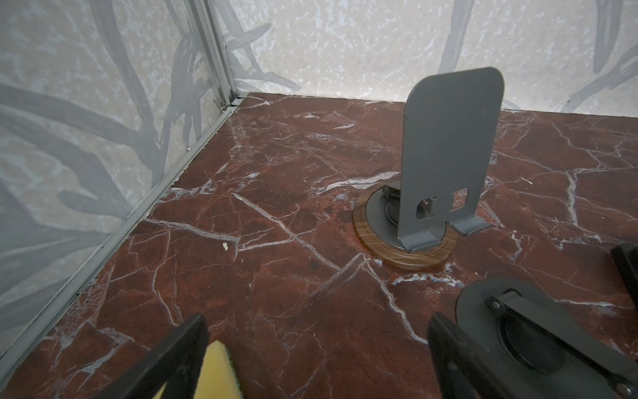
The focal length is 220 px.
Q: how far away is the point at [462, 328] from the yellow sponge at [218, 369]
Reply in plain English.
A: Roughly 16.0 cm.
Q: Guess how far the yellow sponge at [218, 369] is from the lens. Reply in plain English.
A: It's roughly 12.9 cm from the lens.
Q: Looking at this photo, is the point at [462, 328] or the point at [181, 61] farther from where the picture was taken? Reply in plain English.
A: The point at [181, 61] is farther.
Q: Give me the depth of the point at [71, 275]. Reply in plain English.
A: The camera is 24.1 cm from the point at [71, 275].
